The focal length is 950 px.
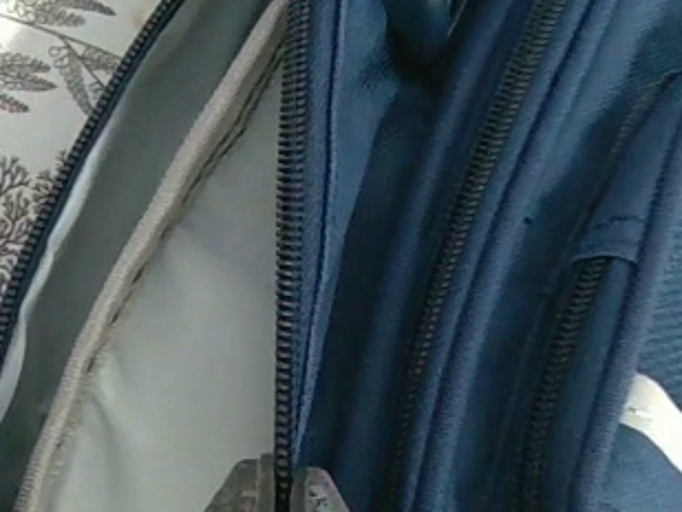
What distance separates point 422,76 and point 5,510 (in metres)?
0.116

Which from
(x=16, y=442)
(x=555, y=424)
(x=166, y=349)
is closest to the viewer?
(x=555, y=424)

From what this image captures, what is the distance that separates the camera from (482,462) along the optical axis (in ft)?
0.517

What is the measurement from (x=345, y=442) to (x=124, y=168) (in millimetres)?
67

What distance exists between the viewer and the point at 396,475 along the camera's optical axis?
0.505ft

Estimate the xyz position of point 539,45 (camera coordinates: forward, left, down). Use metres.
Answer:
(0.179, -0.036, -0.038)

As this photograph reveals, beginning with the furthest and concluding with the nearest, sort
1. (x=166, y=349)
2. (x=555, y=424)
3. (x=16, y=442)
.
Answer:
(x=166, y=349) → (x=16, y=442) → (x=555, y=424)

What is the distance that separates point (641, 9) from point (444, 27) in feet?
0.127

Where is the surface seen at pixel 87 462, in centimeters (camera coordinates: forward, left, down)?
(19.1, 5.3, 4.3)

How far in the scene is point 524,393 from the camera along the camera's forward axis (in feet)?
0.529

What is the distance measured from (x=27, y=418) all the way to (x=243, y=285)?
5.3cm

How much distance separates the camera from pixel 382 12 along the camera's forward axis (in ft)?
0.598

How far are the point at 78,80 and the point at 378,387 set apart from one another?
0.312 ft

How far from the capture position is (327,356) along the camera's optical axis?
0.164m

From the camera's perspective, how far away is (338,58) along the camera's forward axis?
164mm

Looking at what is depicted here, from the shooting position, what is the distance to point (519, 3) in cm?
18.6

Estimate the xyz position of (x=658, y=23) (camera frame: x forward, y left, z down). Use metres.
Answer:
(0.195, -0.062, -0.045)

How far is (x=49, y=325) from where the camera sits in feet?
0.580

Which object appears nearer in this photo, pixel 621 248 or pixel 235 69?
pixel 621 248

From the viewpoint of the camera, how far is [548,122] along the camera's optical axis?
173 millimetres

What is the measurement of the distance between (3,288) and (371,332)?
7.9cm

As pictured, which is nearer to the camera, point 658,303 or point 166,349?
point 658,303

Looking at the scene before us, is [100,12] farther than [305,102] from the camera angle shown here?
Yes
